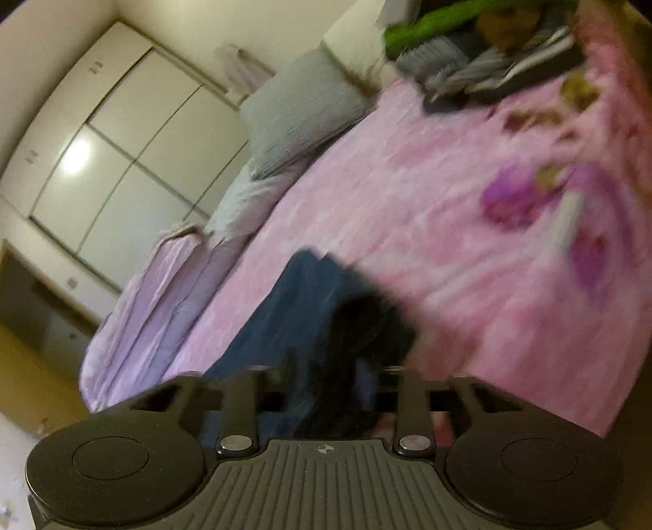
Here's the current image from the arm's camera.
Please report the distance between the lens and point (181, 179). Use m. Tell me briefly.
Measured from the camera, point (181, 179) is 2.083 metres away.
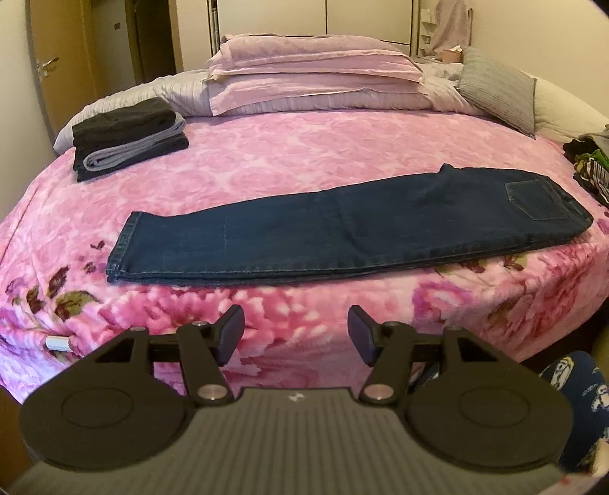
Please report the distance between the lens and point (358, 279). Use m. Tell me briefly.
Measured from the camera, point (358, 279) is 0.320 metres away.
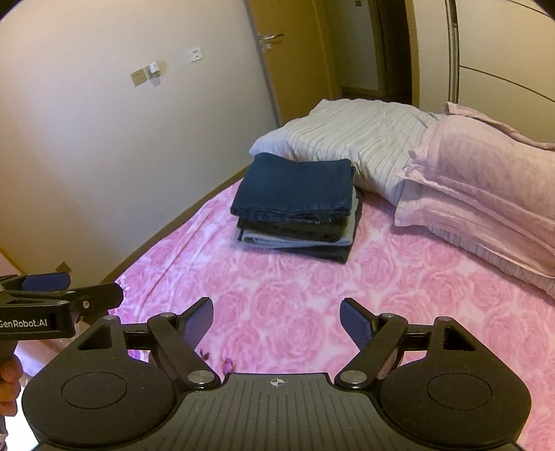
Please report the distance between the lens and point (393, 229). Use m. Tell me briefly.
Measured from the camera, point (393, 229) is 0.624 metres away.
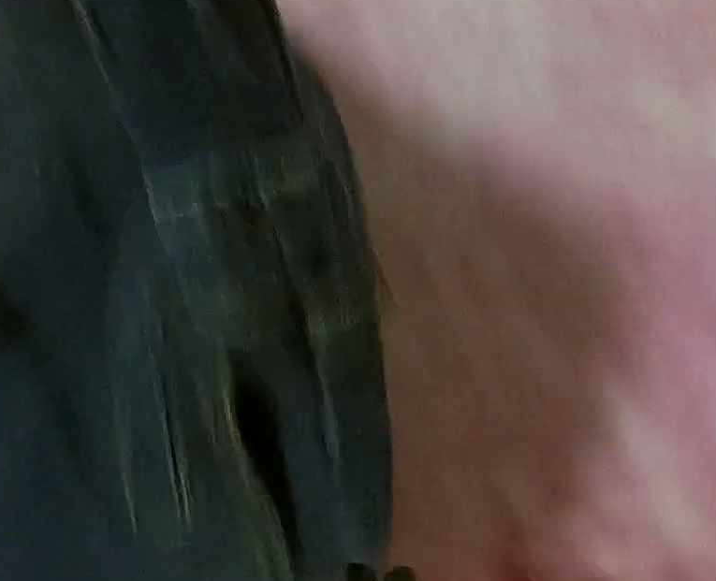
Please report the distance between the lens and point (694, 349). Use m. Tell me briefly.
Measured from the camera, point (694, 349) is 0.222 metres away.
